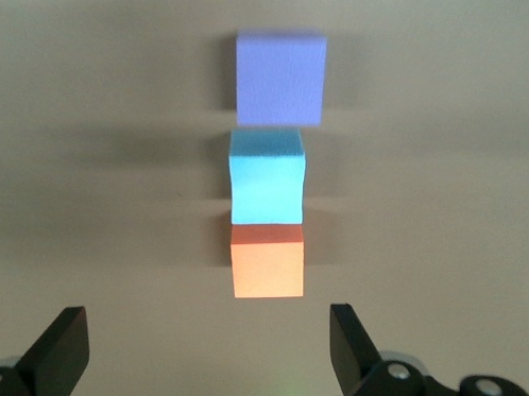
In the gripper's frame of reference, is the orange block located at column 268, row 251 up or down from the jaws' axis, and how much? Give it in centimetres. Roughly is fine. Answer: Down: 4 centimetres.
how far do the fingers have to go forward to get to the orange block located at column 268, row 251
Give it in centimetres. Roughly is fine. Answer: 19 centimetres.
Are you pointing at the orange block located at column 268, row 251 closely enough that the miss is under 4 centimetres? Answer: No.
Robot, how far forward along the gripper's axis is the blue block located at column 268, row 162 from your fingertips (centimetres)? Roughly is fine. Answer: 16 centimetres.
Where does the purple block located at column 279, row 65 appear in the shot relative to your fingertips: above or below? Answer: Above.
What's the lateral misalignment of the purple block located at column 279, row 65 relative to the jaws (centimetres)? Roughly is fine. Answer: Right: 4 centimetres.
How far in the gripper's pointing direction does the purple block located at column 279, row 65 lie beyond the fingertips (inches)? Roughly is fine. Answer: 5 inches.
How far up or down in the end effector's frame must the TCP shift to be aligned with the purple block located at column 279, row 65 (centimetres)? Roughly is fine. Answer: Up: 11 centimetres.
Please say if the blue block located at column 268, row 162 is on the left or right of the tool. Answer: Right.
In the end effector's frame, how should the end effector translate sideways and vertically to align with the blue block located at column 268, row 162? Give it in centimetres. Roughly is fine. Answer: Right: 4 centimetres, up: 4 centimetres.
